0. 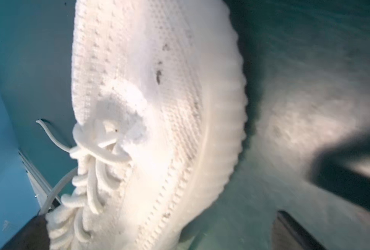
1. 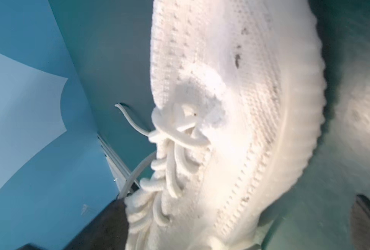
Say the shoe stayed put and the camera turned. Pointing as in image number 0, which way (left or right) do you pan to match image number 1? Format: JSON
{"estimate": "left"}

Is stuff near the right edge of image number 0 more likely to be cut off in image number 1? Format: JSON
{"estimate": "yes"}

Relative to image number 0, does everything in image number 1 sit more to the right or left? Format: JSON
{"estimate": "right"}

